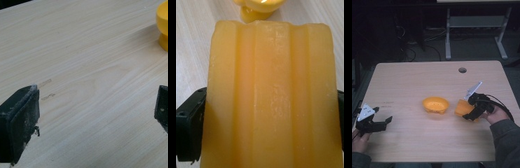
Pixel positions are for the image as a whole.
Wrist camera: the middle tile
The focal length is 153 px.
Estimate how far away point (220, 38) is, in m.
0.08
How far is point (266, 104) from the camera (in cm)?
7.6
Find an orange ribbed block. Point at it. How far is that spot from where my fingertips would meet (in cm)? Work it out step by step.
Where the fingertips would meet: at (264, 92), depth ≈ 11.2 cm
Orange ribbed block: at (269, 94), depth ≈ 7.6 cm
Forward = object depth - fingertip depth = 7.6 - 11.2 = -3.6 cm
Right of the fingertips ≈ 0.0 cm
Down from the fingertips ≈ -0.1 cm
Straight-line distance = √(forward² + right² + down²) = √((-3.6)² + 0.0² + (-0.1)²) = 3.6 cm
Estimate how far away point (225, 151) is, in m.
0.07
